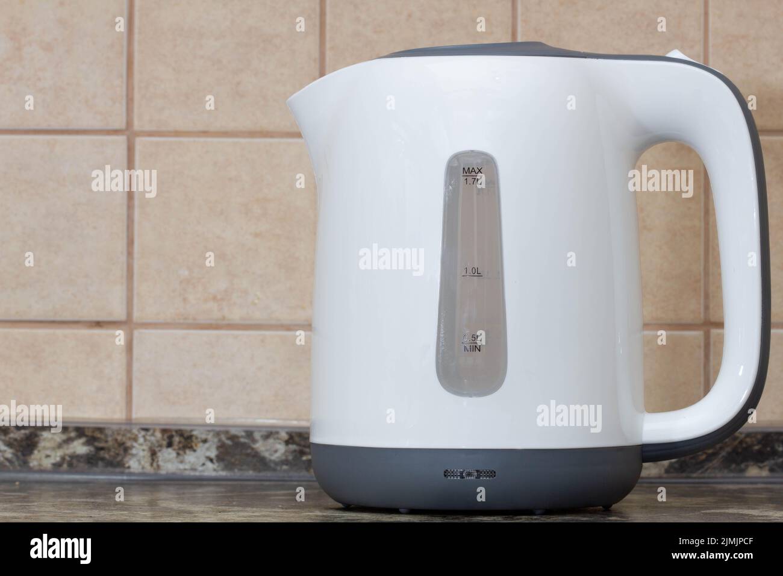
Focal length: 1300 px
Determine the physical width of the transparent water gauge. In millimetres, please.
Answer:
about 28mm
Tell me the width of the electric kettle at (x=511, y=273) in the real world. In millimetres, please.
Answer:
about 227mm
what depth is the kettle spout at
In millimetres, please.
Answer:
about 651mm
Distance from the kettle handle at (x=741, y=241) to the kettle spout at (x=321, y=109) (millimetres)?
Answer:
about 215mm
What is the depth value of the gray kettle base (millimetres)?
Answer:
about 590mm
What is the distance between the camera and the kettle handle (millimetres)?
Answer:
about 624mm
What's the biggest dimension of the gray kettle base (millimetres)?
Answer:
about 147mm
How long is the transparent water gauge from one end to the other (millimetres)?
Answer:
about 114mm
